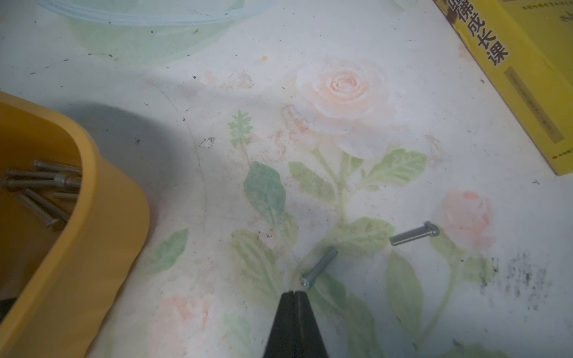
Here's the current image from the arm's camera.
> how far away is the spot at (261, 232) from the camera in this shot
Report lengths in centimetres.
15.3
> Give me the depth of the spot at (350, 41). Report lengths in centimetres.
22.6
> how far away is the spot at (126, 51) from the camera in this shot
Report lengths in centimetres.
21.4
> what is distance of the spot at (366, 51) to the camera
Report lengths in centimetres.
22.1
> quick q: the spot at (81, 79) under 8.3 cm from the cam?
no
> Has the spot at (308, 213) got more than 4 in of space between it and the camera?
yes
